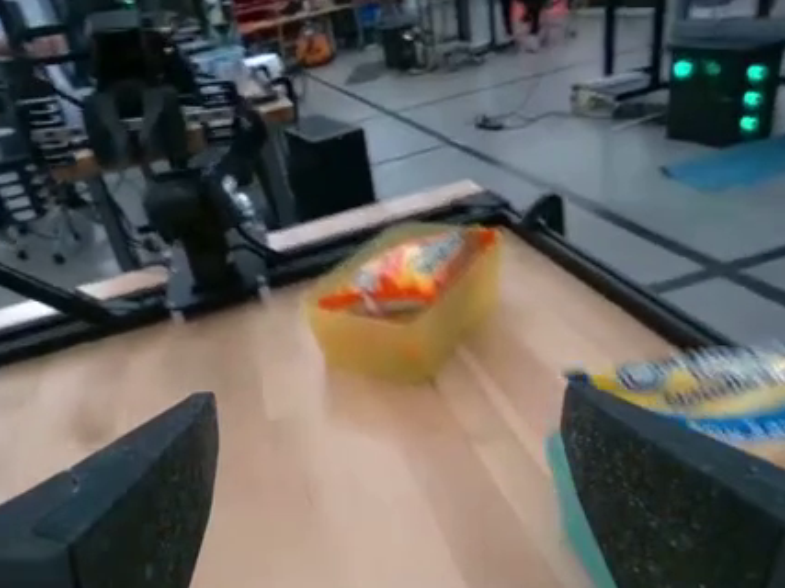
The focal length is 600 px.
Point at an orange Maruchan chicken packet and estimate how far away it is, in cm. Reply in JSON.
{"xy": [403, 278], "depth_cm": 54.3}
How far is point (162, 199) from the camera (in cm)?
64.4
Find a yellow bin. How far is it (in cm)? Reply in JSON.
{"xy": [392, 350], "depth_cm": 51.8}
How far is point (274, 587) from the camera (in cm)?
38.5
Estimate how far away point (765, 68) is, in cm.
280.5
